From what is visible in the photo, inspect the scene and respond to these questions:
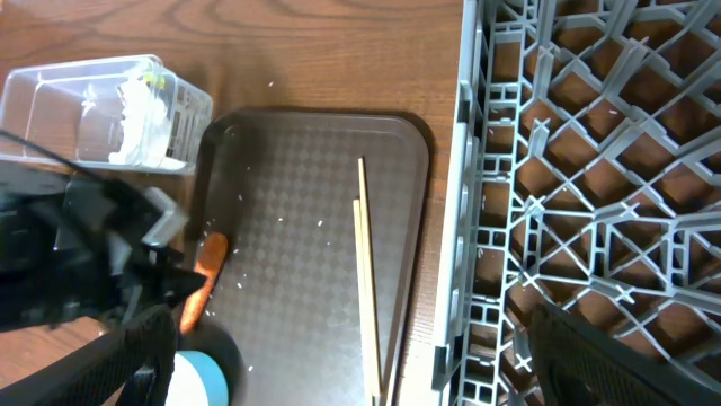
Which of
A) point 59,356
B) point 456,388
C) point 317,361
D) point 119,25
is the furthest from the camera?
point 119,25

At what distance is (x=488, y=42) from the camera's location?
0.348 metres

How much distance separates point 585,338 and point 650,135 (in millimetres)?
309

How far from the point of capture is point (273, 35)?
0.473 m

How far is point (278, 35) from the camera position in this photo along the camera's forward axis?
469 millimetres

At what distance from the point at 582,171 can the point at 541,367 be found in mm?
265

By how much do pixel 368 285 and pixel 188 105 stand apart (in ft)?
1.025

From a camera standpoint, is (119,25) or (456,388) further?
(119,25)

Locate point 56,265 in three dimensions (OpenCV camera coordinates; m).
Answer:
(-0.234, 0.050, 0.282)

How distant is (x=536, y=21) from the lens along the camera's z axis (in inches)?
12.93

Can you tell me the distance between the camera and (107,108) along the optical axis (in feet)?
1.915

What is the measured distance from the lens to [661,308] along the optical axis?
27.2 centimetres

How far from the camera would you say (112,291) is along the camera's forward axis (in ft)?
1.048

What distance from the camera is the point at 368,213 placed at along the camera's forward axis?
388mm

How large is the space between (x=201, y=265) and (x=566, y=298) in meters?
0.395

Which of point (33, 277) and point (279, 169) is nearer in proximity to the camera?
point (33, 277)

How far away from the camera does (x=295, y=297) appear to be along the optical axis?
1.344 ft

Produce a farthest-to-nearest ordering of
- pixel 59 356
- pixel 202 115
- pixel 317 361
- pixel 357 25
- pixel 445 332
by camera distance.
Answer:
1. pixel 59 356
2. pixel 202 115
3. pixel 357 25
4. pixel 317 361
5. pixel 445 332

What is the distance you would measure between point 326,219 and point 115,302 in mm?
212

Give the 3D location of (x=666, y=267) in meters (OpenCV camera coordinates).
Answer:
(0.233, 0.050, 0.273)

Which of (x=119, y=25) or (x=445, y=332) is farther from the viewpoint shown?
(x=119, y=25)

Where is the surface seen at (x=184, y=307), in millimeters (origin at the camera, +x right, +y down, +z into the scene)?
(-218, 134, 458)

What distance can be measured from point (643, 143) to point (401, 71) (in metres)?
0.232
